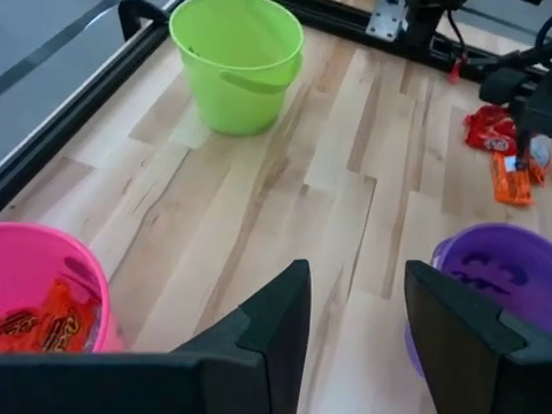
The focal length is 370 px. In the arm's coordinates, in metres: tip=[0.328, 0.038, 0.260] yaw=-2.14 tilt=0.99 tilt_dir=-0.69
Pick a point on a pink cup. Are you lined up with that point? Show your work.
Pink cup: pixel (12, 254)
Spot straight below the gripper: (282, 409)
Offset right in the picture ~ -0.207 m
Offset up in the picture ~ 0.080 m
Picture right, in the arm's axes = (cos(yaw), sin(yaw)) = (cos(-2.14), sin(-2.14)) = (-0.539, -0.842)
Picture up, in the arm's axes = (-sin(yaw), cos(yaw)) = (0.842, -0.539)
Move = offset right * picture right + offset up * picture up = -0.207 * (-0.539, -0.842) + 0.080 * (0.842, -0.539) = (0.179, 0.131) m
Goal = tip + move = (0.328, 0.038) + (0.179, 0.131) = (0.507, 0.169) m
Distance to move = sqrt(0.179**2 + 0.131**2) = 0.222 m
Lined up (within 0.02 m)? 0.222 >= 0.02, so no
